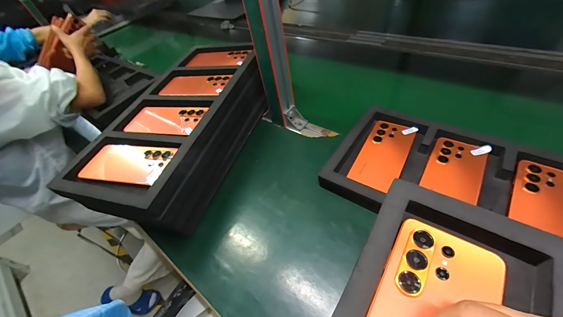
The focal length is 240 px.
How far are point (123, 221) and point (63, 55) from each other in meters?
0.59

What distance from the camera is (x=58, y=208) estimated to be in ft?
2.33

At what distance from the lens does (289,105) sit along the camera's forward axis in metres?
0.54

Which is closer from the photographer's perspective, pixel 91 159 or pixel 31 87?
pixel 91 159

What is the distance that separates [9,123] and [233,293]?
71.7 cm

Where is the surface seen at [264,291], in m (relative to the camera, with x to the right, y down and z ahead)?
(-0.025, 0.192, 0.346)

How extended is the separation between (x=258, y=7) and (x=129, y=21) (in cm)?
139.5

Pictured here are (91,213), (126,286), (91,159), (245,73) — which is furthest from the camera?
(126,286)

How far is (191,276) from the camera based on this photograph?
1.218ft

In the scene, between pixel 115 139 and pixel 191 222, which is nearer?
pixel 191 222

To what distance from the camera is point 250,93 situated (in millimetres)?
545

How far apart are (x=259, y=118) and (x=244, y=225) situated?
0.27 m

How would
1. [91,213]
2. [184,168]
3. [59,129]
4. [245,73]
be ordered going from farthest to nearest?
[91,213] > [59,129] > [245,73] > [184,168]

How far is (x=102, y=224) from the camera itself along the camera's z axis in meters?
0.84

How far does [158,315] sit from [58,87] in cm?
56.1

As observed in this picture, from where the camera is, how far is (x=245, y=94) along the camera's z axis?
20.68 inches

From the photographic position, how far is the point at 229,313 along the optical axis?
13.08 inches

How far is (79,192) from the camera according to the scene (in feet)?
1.21

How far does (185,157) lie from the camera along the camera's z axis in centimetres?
37.7

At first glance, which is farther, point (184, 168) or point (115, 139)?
point (115, 139)

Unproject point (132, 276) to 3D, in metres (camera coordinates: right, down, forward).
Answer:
(-0.586, 0.461, 0.935)

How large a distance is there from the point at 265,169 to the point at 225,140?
9.9 cm

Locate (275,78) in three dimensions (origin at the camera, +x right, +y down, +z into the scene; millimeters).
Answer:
(-11, -158, 469)
